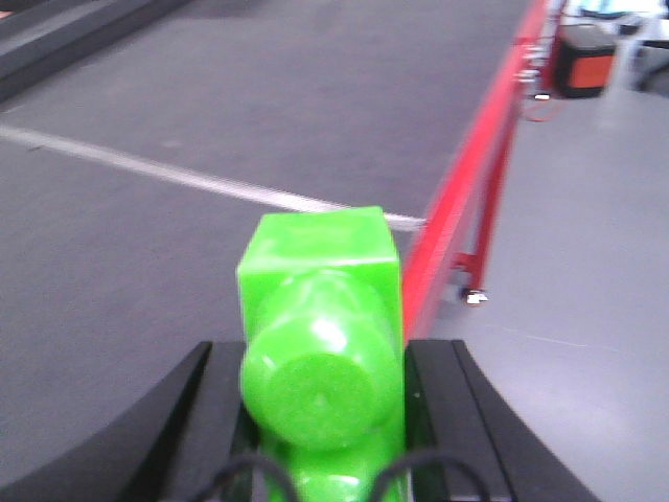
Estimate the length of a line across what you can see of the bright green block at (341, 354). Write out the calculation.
Actual size ≈ 3.1 cm
Endpoints: (245, 358), (402, 353)
Apparent size = √((402 − 245)² + (358 − 353)²) = 157 px
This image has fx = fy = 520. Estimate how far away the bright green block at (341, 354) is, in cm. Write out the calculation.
Depth = focal length × actual size ÷ apparent size = 520 × 3.1 ÷ 157 = 10.3 cm
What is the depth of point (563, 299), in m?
1.552
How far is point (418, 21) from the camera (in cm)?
119.0
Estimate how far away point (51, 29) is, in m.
1.148
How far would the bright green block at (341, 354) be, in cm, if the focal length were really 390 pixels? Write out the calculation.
Depth = focal length × actual size ÷ apparent size = 390 × 3.1 ÷ 157 = 7.7 cm
